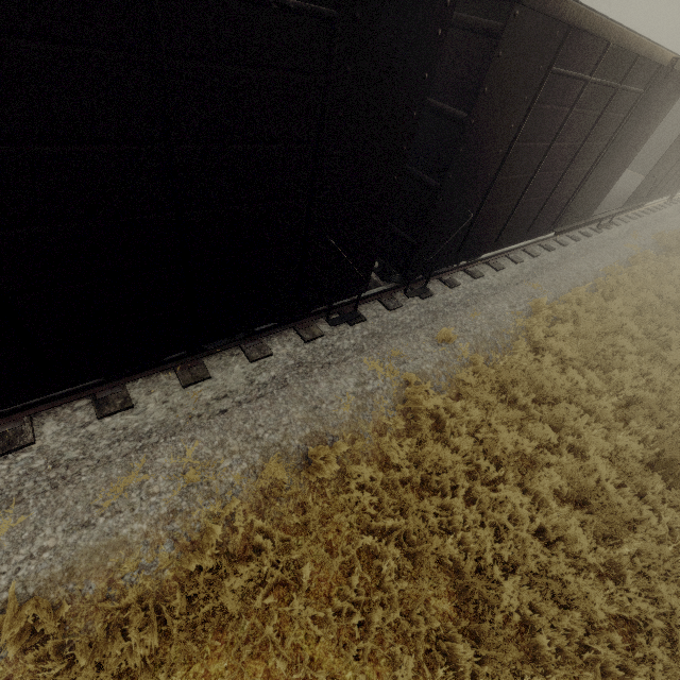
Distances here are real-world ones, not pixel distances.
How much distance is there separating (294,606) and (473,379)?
4.51m

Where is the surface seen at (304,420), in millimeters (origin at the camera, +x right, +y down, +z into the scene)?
(-531, 1197, 5074)

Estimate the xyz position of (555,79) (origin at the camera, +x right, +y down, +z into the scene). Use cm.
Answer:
(299, -363, 473)

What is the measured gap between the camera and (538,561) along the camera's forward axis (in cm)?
468

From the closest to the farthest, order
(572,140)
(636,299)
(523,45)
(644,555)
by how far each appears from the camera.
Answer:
(523,45)
(644,555)
(572,140)
(636,299)

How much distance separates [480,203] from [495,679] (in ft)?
20.6

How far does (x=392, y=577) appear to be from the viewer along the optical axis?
4.04m

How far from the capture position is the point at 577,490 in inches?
220

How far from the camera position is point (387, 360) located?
20.6 ft

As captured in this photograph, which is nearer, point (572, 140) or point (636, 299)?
point (572, 140)

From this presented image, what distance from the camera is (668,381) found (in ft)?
24.1

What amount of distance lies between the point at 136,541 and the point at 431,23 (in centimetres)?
598

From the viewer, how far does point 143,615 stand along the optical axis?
3.56m

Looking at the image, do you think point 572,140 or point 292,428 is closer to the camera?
point 292,428

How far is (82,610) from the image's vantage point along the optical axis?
339 centimetres

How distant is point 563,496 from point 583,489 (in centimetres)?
33

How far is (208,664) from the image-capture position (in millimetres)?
3480

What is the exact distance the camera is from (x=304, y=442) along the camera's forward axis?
491 centimetres

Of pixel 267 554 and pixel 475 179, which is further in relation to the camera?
pixel 475 179

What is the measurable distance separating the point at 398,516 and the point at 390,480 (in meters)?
0.51

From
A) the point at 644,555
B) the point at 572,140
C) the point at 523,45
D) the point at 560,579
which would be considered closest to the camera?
the point at 523,45

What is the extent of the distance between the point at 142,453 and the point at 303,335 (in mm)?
2944

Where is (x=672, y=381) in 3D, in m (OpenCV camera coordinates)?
(7.78, 0.98, 7.97)
